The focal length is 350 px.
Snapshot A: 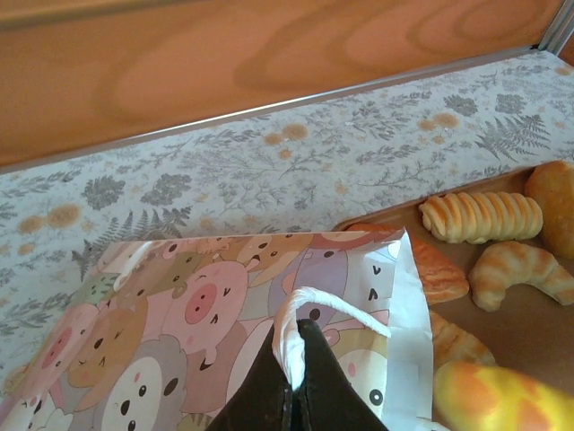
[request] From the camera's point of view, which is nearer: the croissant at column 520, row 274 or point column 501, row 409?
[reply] Between the croissant at column 520, row 274 and point column 501, row 409, the one closer to the camera is point column 501, row 409.
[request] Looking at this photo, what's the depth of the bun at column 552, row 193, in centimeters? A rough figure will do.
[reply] The camera is separated from the bun at column 552, row 193 by 43 cm.
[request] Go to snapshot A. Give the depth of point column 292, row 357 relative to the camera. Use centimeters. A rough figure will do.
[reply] Relative to the camera, point column 292, row 357 sits at a depth of 7 cm.
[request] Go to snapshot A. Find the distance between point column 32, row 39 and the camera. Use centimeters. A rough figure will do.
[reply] Relative to the camera, point column 32, row 39 sits at a depth of 44 cm.
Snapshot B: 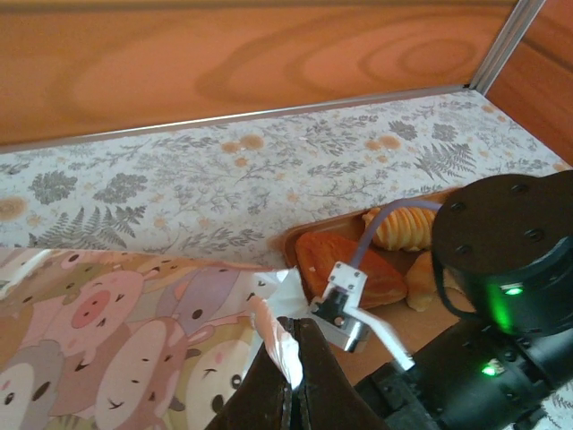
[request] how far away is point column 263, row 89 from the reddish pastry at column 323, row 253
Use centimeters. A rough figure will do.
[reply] In the real scene, the reddish pastry at column 323, row 253 and point column 263, row 89 are separated by 38 cm, point to point.
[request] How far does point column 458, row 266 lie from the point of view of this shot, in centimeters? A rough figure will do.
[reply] Point column 458, row 266 sits 15 cm from the camera.
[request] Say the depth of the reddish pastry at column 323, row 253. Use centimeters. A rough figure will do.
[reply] The reddish pastry at column 323, row 253 appears at a camera distance of 43 cm.
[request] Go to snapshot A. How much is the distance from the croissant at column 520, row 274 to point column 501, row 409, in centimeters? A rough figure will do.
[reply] The vector from the croissant at column 520, row 274 to point column 501, row 409 has a length of 26 cm.
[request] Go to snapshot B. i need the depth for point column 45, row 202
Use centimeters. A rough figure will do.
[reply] Point column 45, row 202 lies at roughly 46 cm from the camera.
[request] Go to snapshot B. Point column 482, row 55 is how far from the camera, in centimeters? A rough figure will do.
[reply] Along the camera's viewing axis, point column 482, row 55 is 84 cm out.
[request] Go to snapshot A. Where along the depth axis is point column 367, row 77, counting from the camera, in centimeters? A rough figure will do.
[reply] Point column 367, row 77 lies at roughly 68 cm from the camera.
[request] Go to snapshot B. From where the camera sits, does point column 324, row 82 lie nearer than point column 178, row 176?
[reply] no
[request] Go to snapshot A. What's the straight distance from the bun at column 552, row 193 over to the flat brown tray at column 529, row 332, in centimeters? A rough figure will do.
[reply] A straight line from the bun at column 552, row 193 to the flat brown tray at column 529, row 332 would be 18 cm long.
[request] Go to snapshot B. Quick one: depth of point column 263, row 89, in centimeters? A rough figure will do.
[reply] The range from the camera to point column 263, row 89 is 66 cm.
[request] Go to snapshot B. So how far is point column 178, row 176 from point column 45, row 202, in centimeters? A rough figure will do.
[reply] The Euclidean distance from point column 178, row 176 to point column 45, row 202 measures 18 cm.
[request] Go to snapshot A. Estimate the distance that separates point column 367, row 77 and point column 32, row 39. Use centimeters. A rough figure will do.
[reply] Going straight from point column 367, row 77 to point column 32, row 39 covers 54 cm.
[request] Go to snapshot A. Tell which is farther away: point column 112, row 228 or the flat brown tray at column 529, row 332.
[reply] Of the two, point column 112, row 228 and the flat brown tray at column 529, row 332, the farther is point column 112, row 228.
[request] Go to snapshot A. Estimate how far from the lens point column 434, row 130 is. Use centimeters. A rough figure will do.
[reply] The range from the camera to point column 434, row 130 is 58 cm.
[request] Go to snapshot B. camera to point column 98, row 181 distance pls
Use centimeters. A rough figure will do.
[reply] Seen from the camera, point column 98, row 181 lies at a depth of 50 cm.
